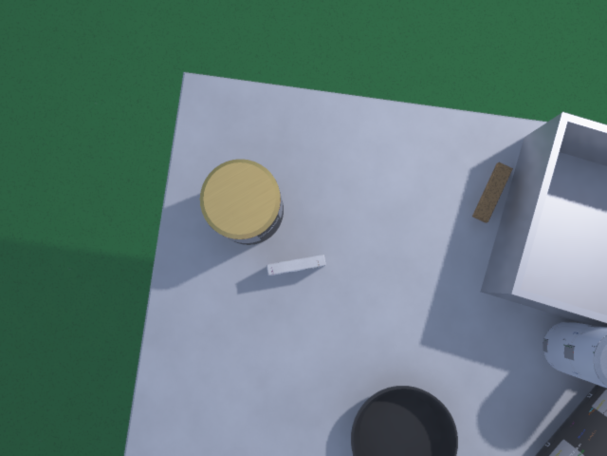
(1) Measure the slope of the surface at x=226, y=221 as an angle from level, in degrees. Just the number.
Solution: 0
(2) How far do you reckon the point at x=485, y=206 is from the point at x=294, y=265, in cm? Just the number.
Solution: 21.3
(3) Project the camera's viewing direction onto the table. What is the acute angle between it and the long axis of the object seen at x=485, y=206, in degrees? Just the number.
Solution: 26
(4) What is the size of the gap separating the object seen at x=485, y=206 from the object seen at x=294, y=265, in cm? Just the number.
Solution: 16.5
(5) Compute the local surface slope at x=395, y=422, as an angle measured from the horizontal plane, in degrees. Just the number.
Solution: 0
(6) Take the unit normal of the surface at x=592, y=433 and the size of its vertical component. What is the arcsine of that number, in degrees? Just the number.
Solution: 48
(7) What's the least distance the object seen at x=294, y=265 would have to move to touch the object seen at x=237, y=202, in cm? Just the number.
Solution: 2.5
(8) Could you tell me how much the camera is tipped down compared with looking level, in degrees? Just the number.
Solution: 86
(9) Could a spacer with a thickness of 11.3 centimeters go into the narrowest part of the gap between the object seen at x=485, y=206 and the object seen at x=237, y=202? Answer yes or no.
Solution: Yes
